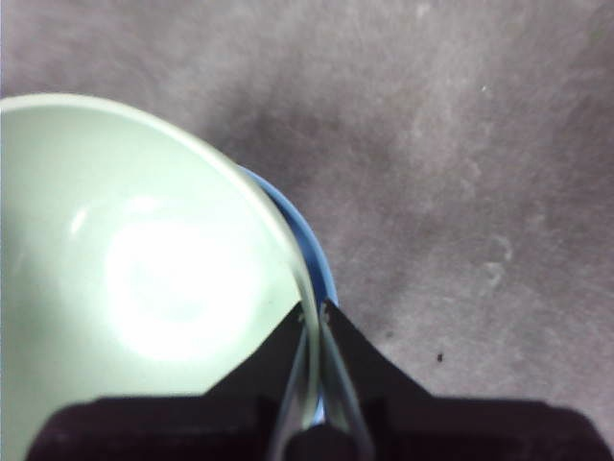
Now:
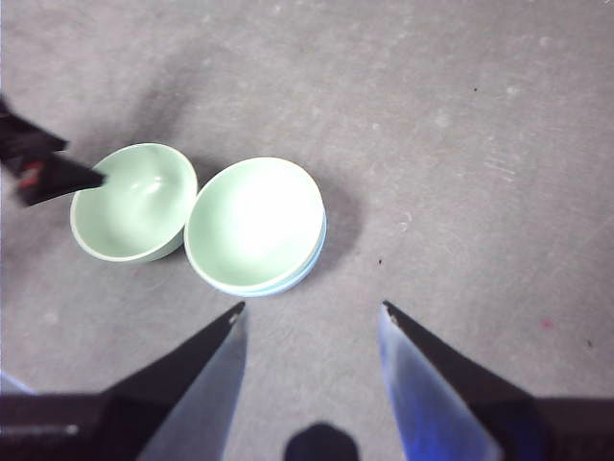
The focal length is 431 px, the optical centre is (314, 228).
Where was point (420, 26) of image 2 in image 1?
out of view
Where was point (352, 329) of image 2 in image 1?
out of view
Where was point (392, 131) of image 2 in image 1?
[463, 21]
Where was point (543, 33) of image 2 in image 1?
out of view
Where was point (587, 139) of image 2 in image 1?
out of view
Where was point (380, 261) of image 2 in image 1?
[440, 358]
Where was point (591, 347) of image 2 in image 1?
out of view
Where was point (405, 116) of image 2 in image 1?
out of view
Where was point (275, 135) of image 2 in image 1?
[192, 44]
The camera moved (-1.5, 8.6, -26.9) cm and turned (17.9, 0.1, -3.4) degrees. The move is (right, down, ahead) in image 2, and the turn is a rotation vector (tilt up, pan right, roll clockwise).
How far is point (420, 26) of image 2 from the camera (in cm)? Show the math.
Match in image 1: out of view, so can't triangulate
Depth by eye ≈ 55.2 cm
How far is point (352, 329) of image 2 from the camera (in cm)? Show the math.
Match in image 1: out of view, so can't triangulate
Depth by eye ≈ 41.5 cm
